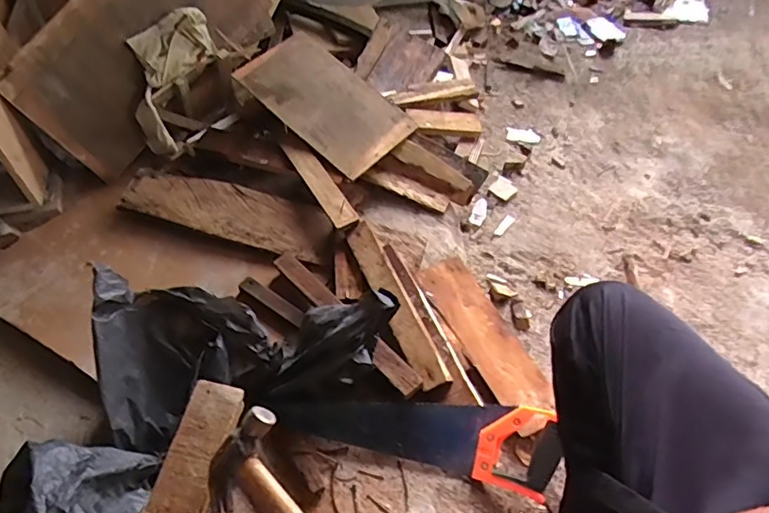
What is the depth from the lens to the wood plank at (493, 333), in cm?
87.1
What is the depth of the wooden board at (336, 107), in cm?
106.0
